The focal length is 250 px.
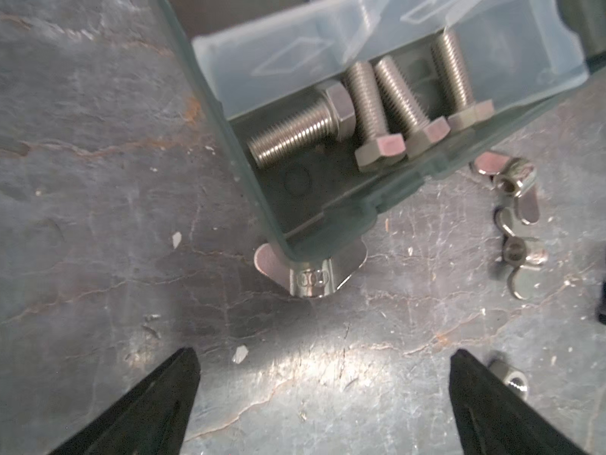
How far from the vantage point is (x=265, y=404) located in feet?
0.430

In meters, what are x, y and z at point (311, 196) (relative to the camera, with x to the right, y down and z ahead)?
(0.005, -0.015, 0.133)

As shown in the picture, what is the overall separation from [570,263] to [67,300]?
310 mm

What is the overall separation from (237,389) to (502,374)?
0.527 ft

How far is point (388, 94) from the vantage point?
0.132 metres

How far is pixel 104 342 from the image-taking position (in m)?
0.116

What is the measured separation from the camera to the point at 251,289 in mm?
129

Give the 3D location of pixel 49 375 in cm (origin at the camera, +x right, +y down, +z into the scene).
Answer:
(-10.2, 5.6, 11.2)

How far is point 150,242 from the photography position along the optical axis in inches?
4.71

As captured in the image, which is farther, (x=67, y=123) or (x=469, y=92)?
(x=469, y=92)

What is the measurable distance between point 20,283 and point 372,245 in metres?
0.156

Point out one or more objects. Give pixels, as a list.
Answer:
- silver winged nut (310, 276)

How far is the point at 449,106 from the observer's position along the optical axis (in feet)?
0.496

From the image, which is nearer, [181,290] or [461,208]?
[181,290]

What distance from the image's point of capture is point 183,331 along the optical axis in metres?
0.123

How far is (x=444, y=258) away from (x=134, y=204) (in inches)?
6.70

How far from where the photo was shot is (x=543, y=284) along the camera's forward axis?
6.86 inches

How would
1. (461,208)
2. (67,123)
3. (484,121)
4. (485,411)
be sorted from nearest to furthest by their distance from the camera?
(485,411), (67,123), (484,121), (461,208)
